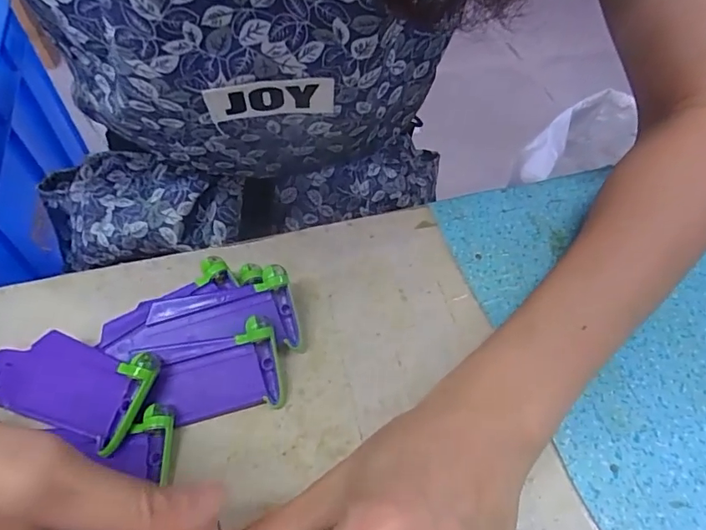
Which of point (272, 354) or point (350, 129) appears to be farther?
point (350, 129)

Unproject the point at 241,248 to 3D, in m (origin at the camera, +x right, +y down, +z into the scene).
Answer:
(-0.066, -0.010, 0.305)

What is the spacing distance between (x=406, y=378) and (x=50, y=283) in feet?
0.669

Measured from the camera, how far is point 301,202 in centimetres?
41.1

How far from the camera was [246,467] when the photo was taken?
23.0cm

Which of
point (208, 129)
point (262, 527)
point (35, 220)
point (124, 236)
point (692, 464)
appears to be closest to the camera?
point (262, 527)

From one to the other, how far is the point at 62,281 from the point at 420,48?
0.241 metres

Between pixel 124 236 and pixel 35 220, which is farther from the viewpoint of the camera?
pixel 35 220

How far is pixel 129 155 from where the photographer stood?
429 mm

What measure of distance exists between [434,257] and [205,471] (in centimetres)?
16.4

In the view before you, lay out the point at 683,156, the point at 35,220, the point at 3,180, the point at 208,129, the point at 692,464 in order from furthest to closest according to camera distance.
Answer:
1. the point at 35,220
2. the point at 3,180
3. the point at 208,129
4. the point at 683,156
5. the point at 692,464

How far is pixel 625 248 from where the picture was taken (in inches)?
8.78

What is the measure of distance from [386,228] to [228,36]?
13.7cm

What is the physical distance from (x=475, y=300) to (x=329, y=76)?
142 millimetres

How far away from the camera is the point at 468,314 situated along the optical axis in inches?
10.59

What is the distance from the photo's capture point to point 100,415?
0.228 metres

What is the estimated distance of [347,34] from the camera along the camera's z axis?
23.3 cm

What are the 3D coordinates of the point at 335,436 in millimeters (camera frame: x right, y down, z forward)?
(-8, 80, 234)

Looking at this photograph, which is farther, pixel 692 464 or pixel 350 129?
pixel 350 129

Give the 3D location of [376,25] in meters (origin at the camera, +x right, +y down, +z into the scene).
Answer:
(0.011, -0.110, 0.228)

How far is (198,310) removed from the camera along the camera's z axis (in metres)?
0.257

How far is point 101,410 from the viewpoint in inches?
8.99

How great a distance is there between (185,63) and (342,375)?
0.542 ft
